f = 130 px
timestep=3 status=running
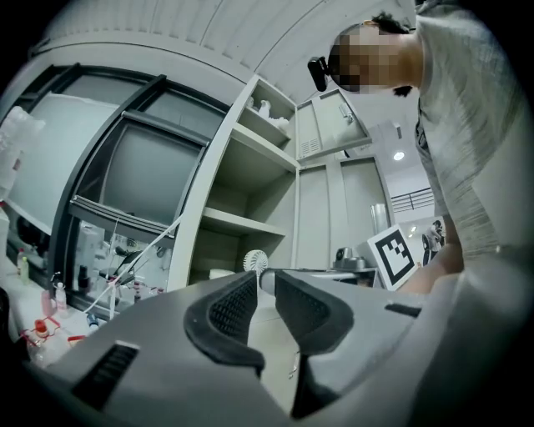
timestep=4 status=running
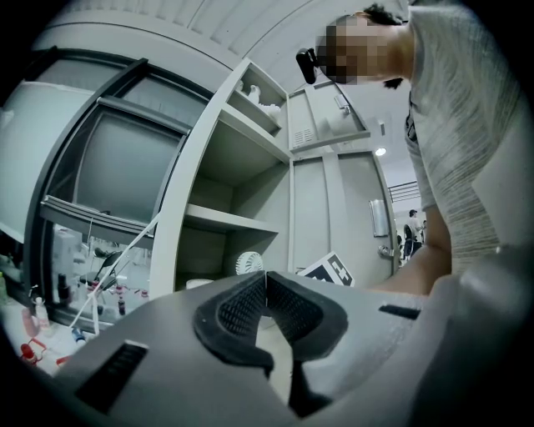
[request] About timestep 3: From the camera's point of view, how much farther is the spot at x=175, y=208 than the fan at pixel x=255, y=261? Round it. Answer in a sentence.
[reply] That's about 0.53 metres.
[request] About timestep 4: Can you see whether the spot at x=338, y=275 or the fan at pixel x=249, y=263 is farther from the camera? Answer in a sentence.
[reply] My answer is the fan at pixel x=249, y=263.
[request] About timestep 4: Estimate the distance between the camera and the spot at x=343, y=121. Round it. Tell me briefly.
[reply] Roughly 0.33 metres from the viewpoint.
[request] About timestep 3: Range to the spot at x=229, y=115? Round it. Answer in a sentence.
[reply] It's 0.29 metres away.
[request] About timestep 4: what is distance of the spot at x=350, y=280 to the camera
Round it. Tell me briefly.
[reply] Roughly 0.16 metres from the viewpoint.
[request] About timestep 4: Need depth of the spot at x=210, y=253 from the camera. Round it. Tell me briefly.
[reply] Close to 0.55 metres.
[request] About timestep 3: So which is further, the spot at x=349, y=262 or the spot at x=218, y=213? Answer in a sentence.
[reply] The spot at x=218, y=213 is the farther one.
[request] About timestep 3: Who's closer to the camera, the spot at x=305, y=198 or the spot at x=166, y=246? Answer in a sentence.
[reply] The spot at x=305, y=198 is closer.
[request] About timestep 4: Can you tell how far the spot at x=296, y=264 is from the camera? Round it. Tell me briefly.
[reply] Close to 0.30 metres.
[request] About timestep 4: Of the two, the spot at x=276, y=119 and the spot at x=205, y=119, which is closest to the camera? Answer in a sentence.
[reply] That would be the spot at x=205, y=119.
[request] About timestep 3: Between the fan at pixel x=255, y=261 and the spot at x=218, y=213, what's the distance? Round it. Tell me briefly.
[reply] approx 0.14 metres
